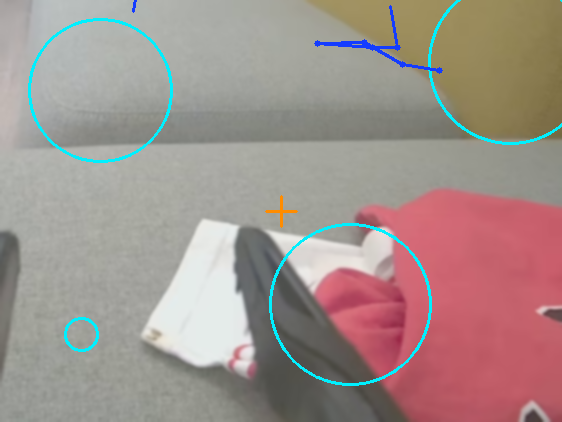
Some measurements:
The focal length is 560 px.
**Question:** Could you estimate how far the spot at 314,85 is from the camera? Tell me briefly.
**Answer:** Maybe 28.7 inches.

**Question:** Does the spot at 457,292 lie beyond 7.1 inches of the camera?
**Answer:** Yep

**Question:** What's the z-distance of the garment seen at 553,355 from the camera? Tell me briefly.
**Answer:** About 9.5 inches.

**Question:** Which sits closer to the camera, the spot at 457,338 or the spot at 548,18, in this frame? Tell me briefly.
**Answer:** The closer one is the spot at 457,338.

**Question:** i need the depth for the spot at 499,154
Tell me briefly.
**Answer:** I'd say 21.8 inches.

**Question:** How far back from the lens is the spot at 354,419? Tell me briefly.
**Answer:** 2.9 inches.

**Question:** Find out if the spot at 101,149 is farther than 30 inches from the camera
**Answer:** Nope

